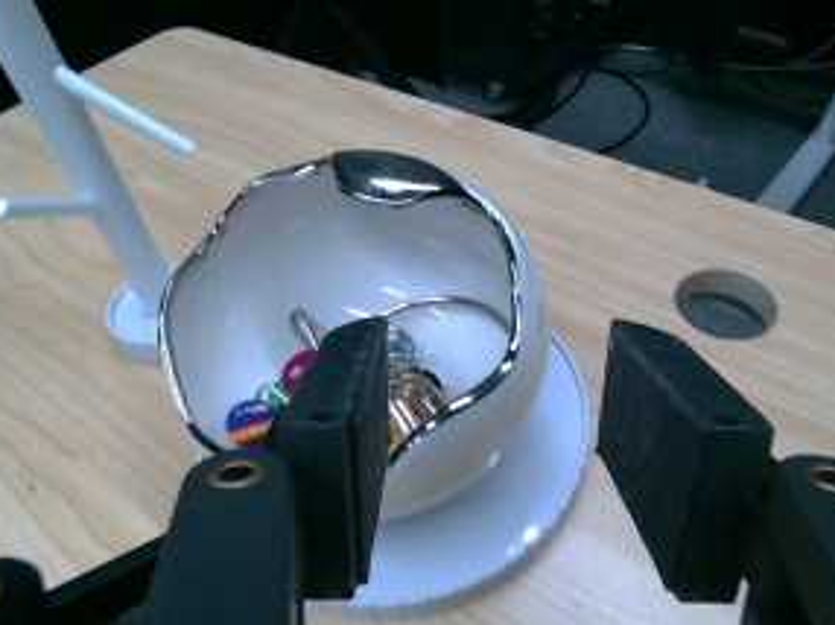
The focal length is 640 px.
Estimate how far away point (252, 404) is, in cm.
24.7
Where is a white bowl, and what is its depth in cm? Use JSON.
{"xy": [354, 238], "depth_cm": 26.3}
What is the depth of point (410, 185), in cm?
20.6
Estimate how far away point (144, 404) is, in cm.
30.6
